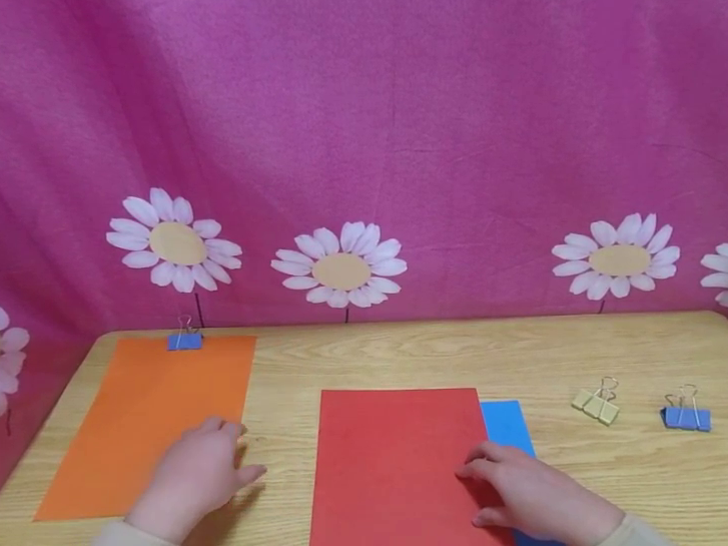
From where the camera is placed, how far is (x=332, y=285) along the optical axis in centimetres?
71.8

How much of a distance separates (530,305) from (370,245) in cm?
29.8

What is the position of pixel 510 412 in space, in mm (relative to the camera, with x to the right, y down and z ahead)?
(189, 198, 646)

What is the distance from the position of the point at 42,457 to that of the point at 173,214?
1.196 feet

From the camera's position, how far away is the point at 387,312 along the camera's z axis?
2.559ft

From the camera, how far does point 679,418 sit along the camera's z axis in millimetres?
612

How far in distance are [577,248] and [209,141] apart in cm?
51.8

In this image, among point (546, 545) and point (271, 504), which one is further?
point (271, 504)

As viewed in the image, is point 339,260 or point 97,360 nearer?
point 339,260

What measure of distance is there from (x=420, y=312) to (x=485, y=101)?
36.2 cm

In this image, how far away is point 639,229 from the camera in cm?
65.7

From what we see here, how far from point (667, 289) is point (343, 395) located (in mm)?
525

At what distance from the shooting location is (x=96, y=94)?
0.551 meters

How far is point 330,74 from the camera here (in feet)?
1.788

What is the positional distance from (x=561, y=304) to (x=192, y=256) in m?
0.564

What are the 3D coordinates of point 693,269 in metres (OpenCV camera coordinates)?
(0.488, -0.006, 0.739)

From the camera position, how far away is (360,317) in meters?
0.788

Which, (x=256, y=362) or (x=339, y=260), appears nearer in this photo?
(x=339, y=260)

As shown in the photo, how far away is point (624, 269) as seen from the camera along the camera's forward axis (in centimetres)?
72.6

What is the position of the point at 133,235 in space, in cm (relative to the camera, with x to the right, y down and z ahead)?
(-31.0, -5.6, 67.5)

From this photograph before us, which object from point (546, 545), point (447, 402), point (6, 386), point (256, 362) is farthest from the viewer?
point (256, 362)

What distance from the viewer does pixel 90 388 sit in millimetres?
702

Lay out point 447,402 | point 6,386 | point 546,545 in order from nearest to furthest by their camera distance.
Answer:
1. point 546,545
2. point 6,386
3. point 447,402
